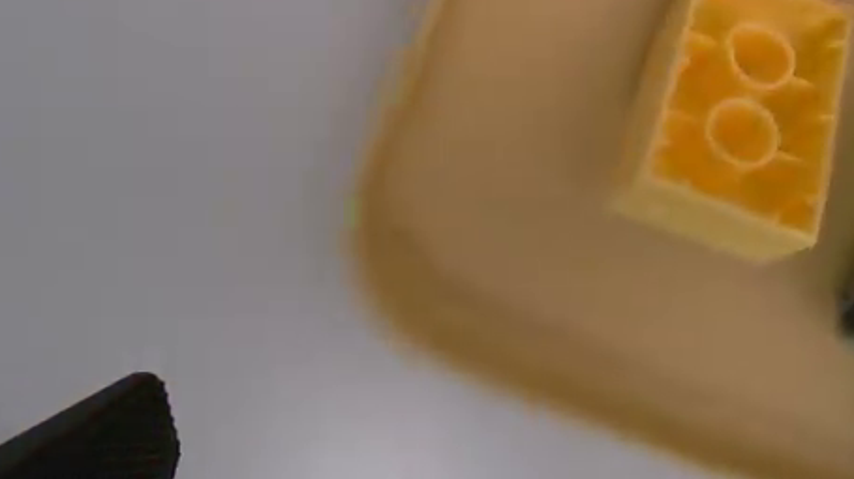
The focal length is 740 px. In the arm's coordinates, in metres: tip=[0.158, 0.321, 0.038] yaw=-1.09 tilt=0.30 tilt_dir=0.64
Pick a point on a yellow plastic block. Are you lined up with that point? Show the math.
Yellow plastic block: at (736, 113)
Spot straight below the gripper: (543, 247)
Error right in the picture ≈ 0.036 m
Error up in the picture ≈ 0.033 m
Picture right, in the arm's axes = (cos(yaw), sin(yaw)) = (cos(-1.09), sin(-1.09)) = (0.462, -0.887)
Picture up, in the arm's axes = (-sin(yaw), cos(yaw)) = (0.887, 0.462)
Move = error right · picture right + error up · picture up = 0.036 · (0.462, -0.887) + 0.033 · (0.887, 0.462) = (0.046, -0.017) m
New position = tip + move = (0.158, 0.321) + (0.046, -0.017) = (0.204, 0.304) m
Distance to move = √(0.046² + (-0.017)²) = 0.049 m
Lined up (within 0.02 m)? 0.049 ≥ 0.02, so no
